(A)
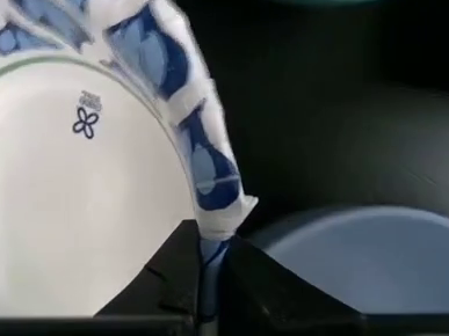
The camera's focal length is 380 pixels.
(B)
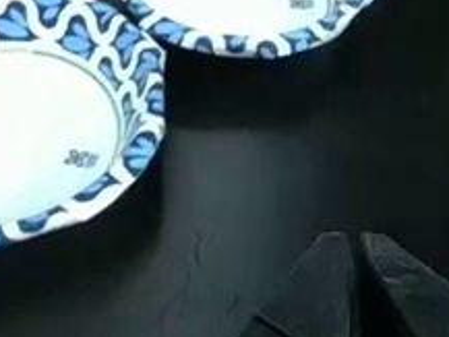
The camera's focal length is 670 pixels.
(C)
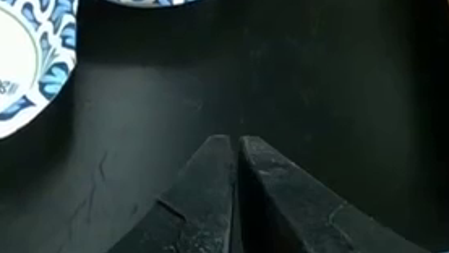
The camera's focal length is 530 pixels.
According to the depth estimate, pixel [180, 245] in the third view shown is 6 centimetres from the camera.
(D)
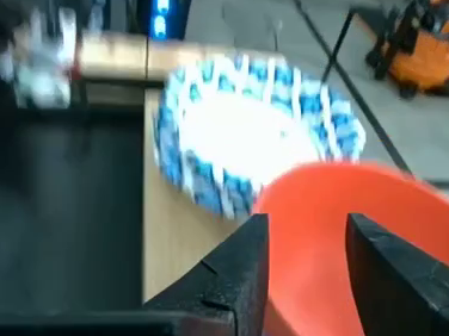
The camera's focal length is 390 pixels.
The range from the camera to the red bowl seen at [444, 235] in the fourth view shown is 21 centimetres.
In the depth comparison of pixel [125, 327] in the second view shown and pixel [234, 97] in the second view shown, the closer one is pixel [125, 327] in the second view shown.
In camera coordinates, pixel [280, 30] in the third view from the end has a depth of 45 centimetres.
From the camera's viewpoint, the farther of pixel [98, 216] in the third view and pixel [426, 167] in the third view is pixel [426, 167] in the third view.
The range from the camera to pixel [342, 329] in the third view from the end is 7 centimetres.
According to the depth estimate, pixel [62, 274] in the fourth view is 33 centimetres from the camera.
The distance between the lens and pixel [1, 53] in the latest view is 41 centimetres.
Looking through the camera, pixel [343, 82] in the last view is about 234 centimetres away.
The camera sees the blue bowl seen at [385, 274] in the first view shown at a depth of 18 centimetres.
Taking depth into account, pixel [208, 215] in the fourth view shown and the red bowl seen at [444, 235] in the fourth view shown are 18 centimetres apart.
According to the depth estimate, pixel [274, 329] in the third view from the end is 7 centimetres from the camera.
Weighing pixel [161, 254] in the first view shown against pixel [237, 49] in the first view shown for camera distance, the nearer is pixel [161, 254] in the first view shown.
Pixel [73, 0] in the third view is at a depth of 33 centimetres.
